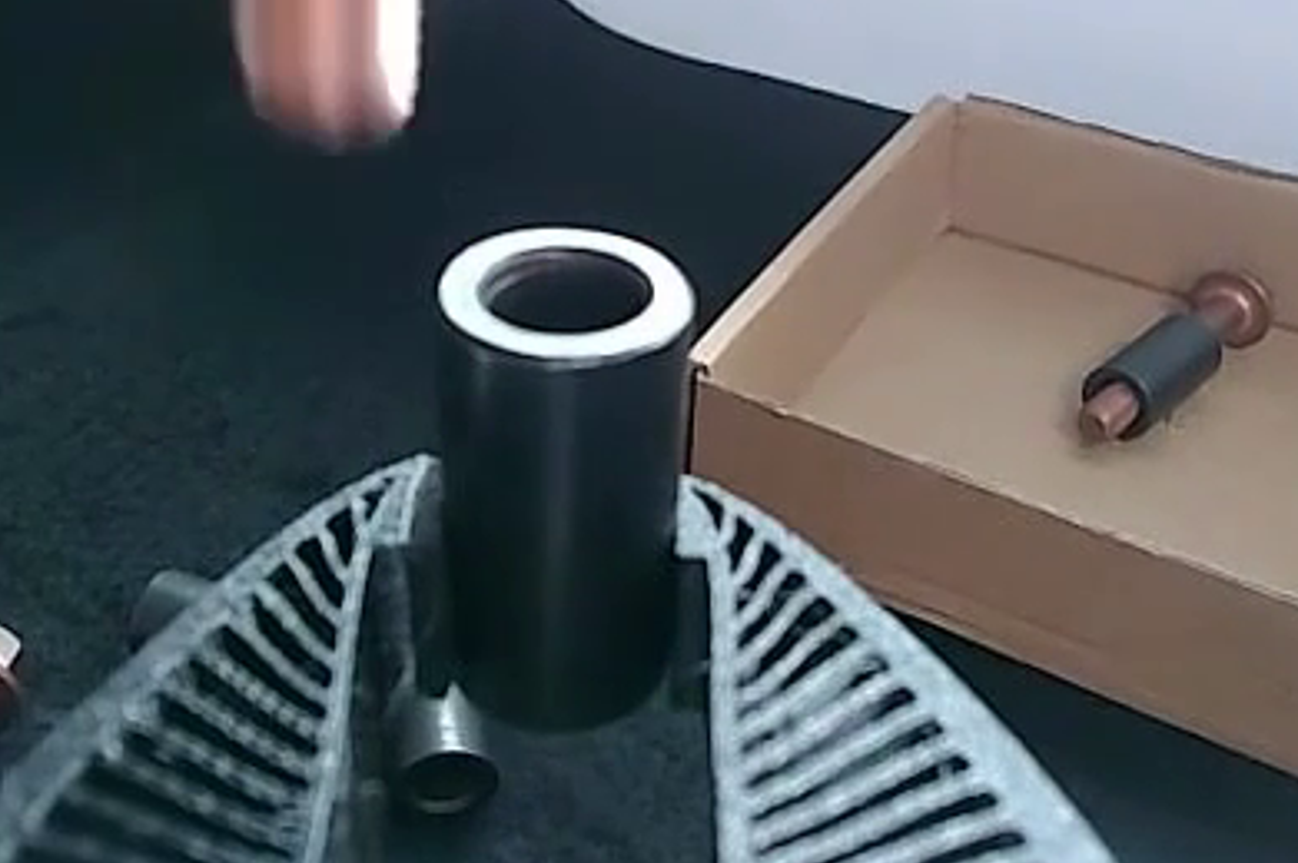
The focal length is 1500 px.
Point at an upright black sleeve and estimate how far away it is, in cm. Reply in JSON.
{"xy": [566, 476], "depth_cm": 11.5}
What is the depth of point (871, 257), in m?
0.376
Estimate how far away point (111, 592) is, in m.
0.298
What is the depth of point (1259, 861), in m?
0.256
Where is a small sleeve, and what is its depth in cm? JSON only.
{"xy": [436, 755], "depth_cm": 26.0}
